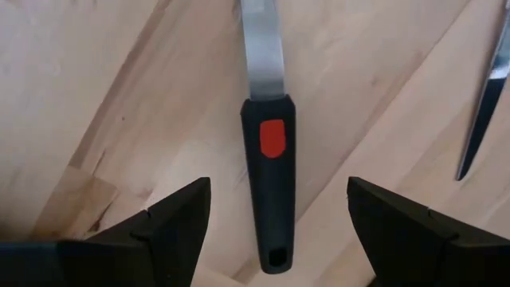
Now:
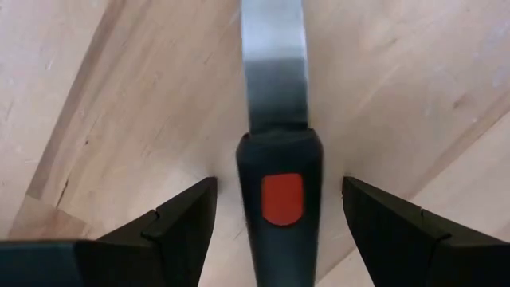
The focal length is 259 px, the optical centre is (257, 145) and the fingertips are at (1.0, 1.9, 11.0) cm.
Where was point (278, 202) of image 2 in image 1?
[272, 139]
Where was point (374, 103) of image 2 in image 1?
[322, 84]
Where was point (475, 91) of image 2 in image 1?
[382, 73]
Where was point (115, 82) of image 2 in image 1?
[149, 74]
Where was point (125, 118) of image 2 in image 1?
[154, 100]
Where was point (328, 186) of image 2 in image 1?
[299, 135]
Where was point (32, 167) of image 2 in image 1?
[77, 142]
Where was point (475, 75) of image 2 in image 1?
[381, 62]
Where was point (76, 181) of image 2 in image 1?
[112, 151]
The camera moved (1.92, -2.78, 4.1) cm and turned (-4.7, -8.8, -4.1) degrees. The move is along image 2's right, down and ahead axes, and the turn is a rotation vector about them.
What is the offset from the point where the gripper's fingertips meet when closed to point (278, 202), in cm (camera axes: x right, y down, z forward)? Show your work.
Same point in image 1: (272, 139)
Lens distortion: small
Corrected for the turn = (272, 139) rotated by (4.7, 8.8, 4.1) degrees = (314, 120)
Shift in y = 120 - 202 = -82 px
Pixels from centre = 120 - 145 = -25 px
Depth = (focal length × move down - pixels from centre × move ahead) / shift = (259 × (-2.78) - (-25) × 4.1) / (-82) = (-720.02 - (-102.5)) / (-82) = -617.52 / (-82) = 7.5 cm
Right of the camera = (x - centre x) × depth / focal length = (278 - 257) × 7.5 / 259 = 0.6 cm
Down from the camera = (y - centre y) × depth / focal length = (202 - 145) × 7.5 / 259 = 1.7 cm
From the fingertips = (right, down, depth) - fingertips = (0.6, 1.7, 7.5) - (1.0, 1.9, 11.0) = (-0.4, -0.2, -3.5) cm
Would the fingertips close on that exact spot? maybe
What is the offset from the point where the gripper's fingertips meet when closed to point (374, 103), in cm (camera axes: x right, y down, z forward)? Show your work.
Same point in image 1: (322, 84)
Lens distortion: small
Corrected for the turn = (322, 84) rotated by (4.7, 8.8, 4.1) degrees = (374, 64)
Shift in y = 64 - 103 = -39 px
Pixels from centre = 64 - 145 = -81 px
Depth = (focal length × move down - pixels from centre × move ahead) / shift = (259 × (-2.78) - (-81) × 4.1) / (-39) = (-720.02 - (-332.1)) / (-39) = -387.92 / (-39) = 9.9 cm
Right of the camera = (x - centre x) × depth / focal length = (374 - 257) × 9.9 / 259 = 4.5 cm
Down from the camera = (y - centre y) × depth / focal length = (103 - 145) × 9.9 / 259 = -1.6 cm
From the fingertips = (right, down, depth) - fingertips = (4.5, -1.6, 9.9) - (1.0, 1.9, 11.0) = (3.5, -3.5, -1.1) cm
Would the fingertips close on that exact spot? no
